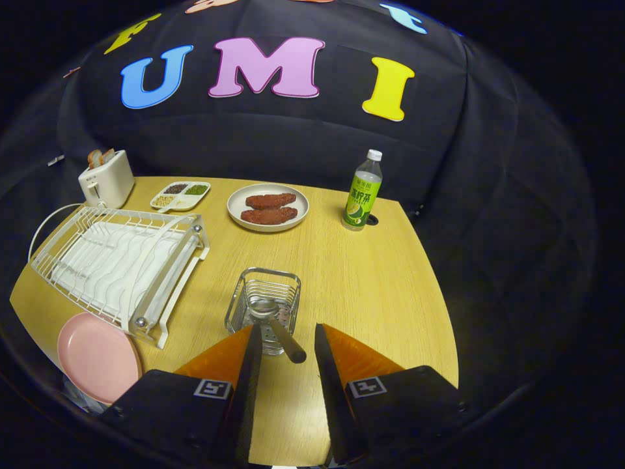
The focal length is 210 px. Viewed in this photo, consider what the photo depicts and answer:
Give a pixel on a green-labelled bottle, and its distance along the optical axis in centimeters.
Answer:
(362,191), 43.8 centimeters

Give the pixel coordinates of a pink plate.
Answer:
[97,357]

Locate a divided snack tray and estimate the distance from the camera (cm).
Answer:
(181,195), 49.9 cm

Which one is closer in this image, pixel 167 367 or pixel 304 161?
pixel 167 367

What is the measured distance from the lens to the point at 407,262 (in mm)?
439

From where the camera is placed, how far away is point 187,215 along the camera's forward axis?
29.8cm

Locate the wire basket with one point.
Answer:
[271,285]

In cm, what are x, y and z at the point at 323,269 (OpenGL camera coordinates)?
(2.2, -7.4, -39.1)

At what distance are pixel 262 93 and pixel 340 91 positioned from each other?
0.247 m

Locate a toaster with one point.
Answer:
(105, 178)

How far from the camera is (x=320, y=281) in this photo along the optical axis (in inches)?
14.42

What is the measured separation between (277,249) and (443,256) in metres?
0.774

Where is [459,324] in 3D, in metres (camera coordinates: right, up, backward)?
(0.656, -0.426, -0.681)

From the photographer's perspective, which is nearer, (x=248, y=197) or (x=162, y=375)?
(x=162, y=375)

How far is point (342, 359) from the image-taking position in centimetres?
9.2

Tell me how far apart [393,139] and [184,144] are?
2.461 ft

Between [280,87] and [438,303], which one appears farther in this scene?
[280,87]

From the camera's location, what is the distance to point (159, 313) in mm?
241

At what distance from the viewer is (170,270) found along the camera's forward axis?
311 millimetres

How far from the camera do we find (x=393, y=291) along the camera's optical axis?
368 millimetres

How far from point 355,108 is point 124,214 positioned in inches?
29.22

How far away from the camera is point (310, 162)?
0.707 m

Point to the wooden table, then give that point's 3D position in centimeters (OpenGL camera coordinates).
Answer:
[363, 286], at (9.4, -10.7, -36.9)
